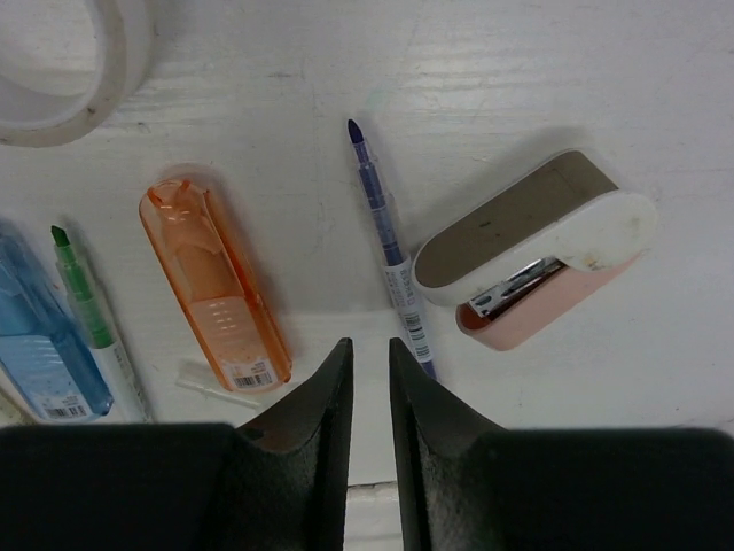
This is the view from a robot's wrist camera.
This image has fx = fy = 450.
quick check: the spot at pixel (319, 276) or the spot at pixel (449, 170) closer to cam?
the spot at pixel (449, 170)
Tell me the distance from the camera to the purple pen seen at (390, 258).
approximately 0.142 m
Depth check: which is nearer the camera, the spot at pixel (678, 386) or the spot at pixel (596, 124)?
the spot at pixel (596, 124)
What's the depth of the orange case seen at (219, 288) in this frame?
approximately 0.137 m
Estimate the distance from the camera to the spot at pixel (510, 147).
approximately 0.129 m
